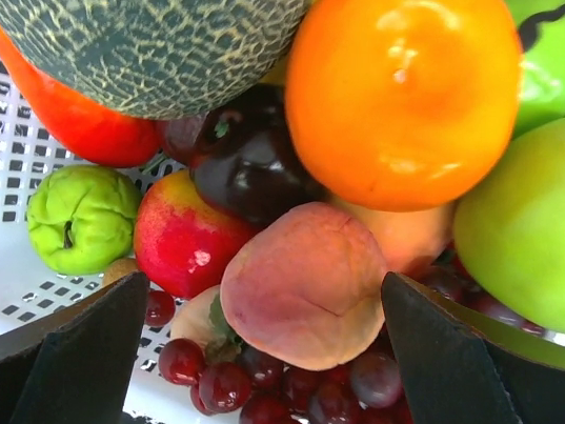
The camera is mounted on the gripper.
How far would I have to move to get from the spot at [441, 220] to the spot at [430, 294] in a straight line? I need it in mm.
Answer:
68 mm
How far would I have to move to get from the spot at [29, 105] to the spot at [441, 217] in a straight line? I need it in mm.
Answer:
214 mm
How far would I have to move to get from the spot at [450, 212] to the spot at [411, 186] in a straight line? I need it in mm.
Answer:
55 mm
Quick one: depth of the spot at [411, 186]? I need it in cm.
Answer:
13 cm
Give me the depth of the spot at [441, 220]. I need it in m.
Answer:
0.18 m
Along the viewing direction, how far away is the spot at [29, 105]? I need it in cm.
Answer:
22 cm
